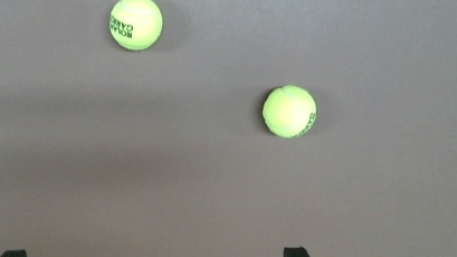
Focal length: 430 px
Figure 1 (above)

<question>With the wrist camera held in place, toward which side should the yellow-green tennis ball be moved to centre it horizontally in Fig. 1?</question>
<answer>right</answer>
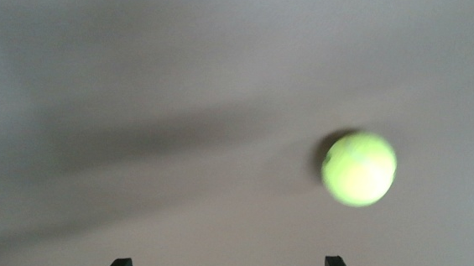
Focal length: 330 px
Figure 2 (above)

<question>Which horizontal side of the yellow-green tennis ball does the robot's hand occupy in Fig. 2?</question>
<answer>left</answer>
